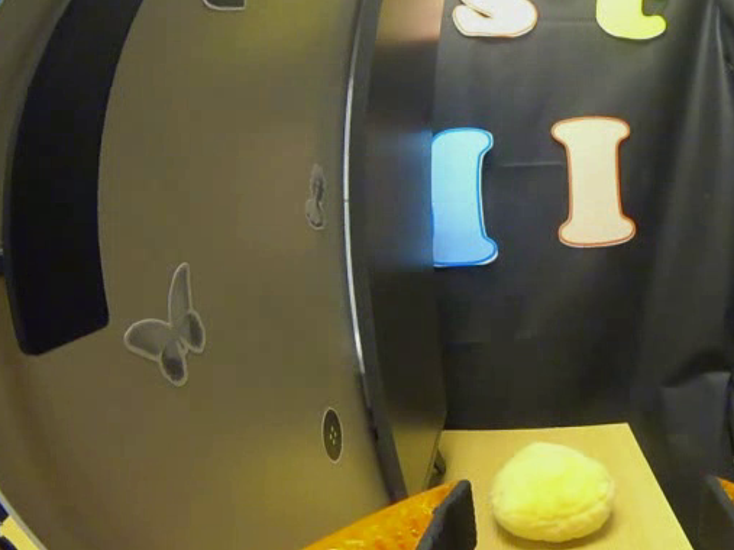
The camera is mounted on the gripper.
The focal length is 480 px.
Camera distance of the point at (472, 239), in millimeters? approx. 835 millimeters
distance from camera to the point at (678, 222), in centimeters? approx. 73.0 centimeters
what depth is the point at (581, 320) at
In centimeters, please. approx. 82.2 centimeters
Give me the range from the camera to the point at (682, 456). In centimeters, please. approx. 71.9 centimeters
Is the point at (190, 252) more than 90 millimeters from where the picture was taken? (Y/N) Y
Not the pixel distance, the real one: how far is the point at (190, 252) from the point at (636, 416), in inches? approx. 36.8 inches
